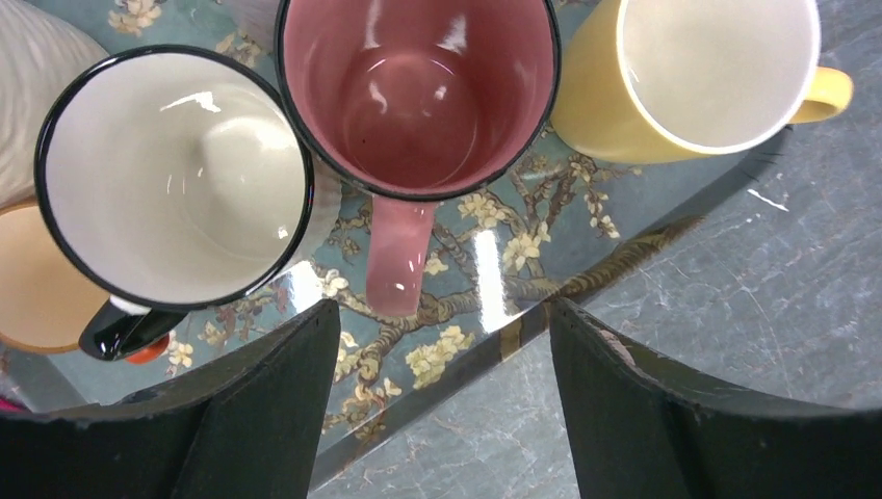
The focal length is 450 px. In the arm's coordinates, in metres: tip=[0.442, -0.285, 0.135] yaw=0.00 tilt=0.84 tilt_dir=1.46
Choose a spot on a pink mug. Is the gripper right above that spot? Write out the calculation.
Pink mug: pixel (417, 78)
Spot straight below the gripper: (422, 274)
Error right in the image ≈ -0.002 m
Error up in the image ≈ 0.106 m
Image right, in the arm's axes = (cos(yaw), sin(yaw)) = (cos(0.00), sin(0.00)) = (1.000, 0.000)
Image up, in the arm's axes = (-sin(yaw), cos(yaw)) = (0.000, 1.000)
Move = error right × image right + error up × image up = -0.002 × (1.000, 0.000) + 0.106 × (0.000, 1.000) = (-0.002, 0.106) m
Target = tip + move = (0.442, -0.285) + (-0.002, 0.106) = (0.440, -0.179) m
Distance to move = √((-0.002)² + 0.106²) = 0.106 m
Lined up (within 0.02 m)? 0.106 ≥ 0.02, so no
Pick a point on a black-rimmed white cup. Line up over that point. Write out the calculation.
Black-rimmed white cup: pixel (176, 176)
Spot straight below the gripper: (422, 274)
Error right in the image ≈ -0.122 m
Error up in the image ≈ 0.053 m
Image right, in the arm's axes = (cos(yaw), sin(yaw)) = (cos(0.00), sin(0.00)) = (1.000, 0.000)
Image up, in the arm's axes = (-sin(yaw), cos(yaw)) = (0.000, 1.000)
Move = error right × image right + error up × image up = -0.122 × (1.000, 0.000) + 0.053 × (0.000, 1.000) = (-0.122, 0.053) m
Target = tip + move = (0.442, -0.285) + (-0.122, 0.053) = (0.320, -0.232) m
Distance to move = √((-0.122)² + 0.053²) = 0.133 m
Lined up already (within 0.02 m)? 0.133 ≥ 0.02, so no
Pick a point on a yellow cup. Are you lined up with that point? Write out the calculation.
Yellow cup: pixel (690, 73)
Spot straight below the gripper: (422, 274)
Error right in the image ≈ 0.132 m
Error up in the image ≈ 0.102 m
Image right, in the arm's axes = (cos(yaw), sin(yaw)) = (cos(0.00), sin(0.00)) = (1.000, 0.000)
Image up, in the arm's axes = (-sin(yaw), cos(yaw)) = (0.000, 1.000)
Move = error right × image right + error up × image up = 0.132 × (1.000, 0.000) + 0.102 × (0.000, 1.000) = (0.132, 0.102) m
Target = tip + move = (0.442, -0.285) + (0.132, 0.102) = (0.574, -0.183) m
Distance to move = √(0.132² + 0.102²) = 0.167 m
Lined up (within 0.02 m)? 0.167 ≥ 0.02, so no
